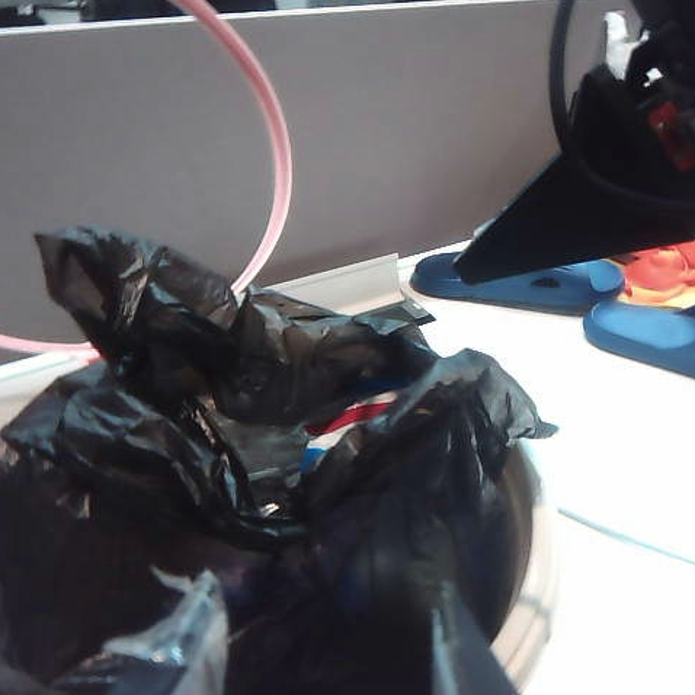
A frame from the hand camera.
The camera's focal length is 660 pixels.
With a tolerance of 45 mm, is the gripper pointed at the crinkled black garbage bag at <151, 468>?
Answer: No
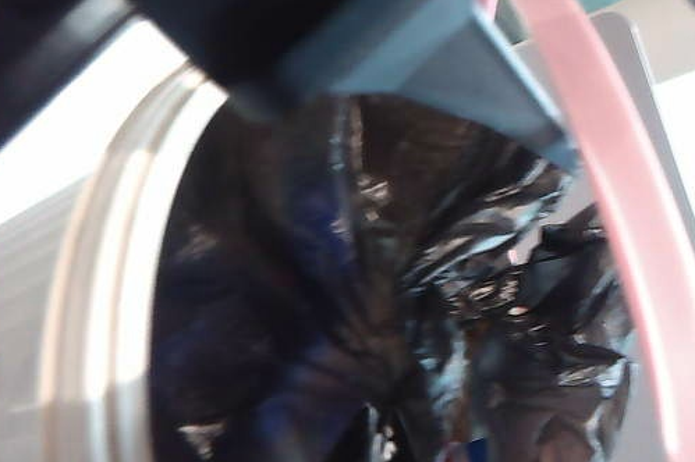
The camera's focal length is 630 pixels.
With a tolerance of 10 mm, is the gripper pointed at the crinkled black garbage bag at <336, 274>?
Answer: No
